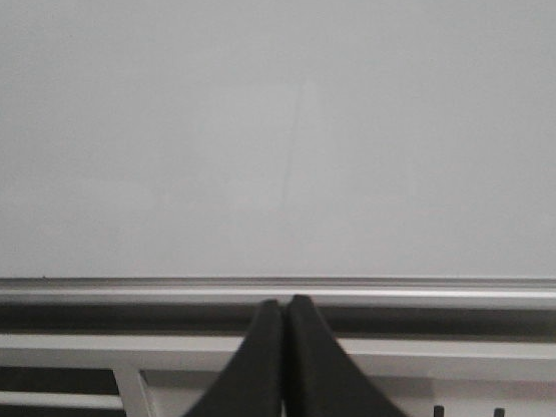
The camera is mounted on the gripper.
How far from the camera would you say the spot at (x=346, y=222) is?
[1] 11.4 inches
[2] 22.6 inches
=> 1
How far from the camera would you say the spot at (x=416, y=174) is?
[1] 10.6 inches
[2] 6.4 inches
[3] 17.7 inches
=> 1
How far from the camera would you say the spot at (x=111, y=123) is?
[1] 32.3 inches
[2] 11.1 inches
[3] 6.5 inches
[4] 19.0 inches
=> 2
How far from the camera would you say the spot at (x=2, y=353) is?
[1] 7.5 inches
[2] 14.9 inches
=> 2
